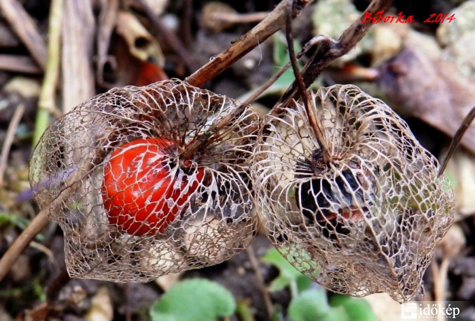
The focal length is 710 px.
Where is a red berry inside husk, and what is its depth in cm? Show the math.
Position in the image: (146, 187)
Edges: (123, 231), (170, 140)
Span in the image = sqrt((170 - 123)**2 + (231 - 140)**2) = 102 px
Actual span ~ 1.6 cm
Distance from the camera = focal length * actual span / span in the image = 710 * 1.6 / 102 = 11.1 cm
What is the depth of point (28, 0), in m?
0.18
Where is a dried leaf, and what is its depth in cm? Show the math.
Position in the image: (139, 39)
Edges: (118, 13), (162, 66)
Span in the image = sqrt((162 - 118)**2 + (66 - 13)**2) = 69 px
Actual span ~ 1.7 cm
Distance from the camera = focal length * actual span / span in the image = 710 * 1.7 / 69 = 17.5 cm
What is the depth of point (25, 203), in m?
0.16
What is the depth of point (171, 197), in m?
0.11
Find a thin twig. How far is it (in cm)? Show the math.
Position in the image: (260, 281)
Edges: (249, 245), (272, 318)
Span in the image = sqrt((272 - 249)**2 + (318 - 245)**2) = 77 px
Actual span ~ 1.7 cm
Distance from the camera = focal length * actual span / span in the image = 710 * 1.7 / 77 = 15.7 cm
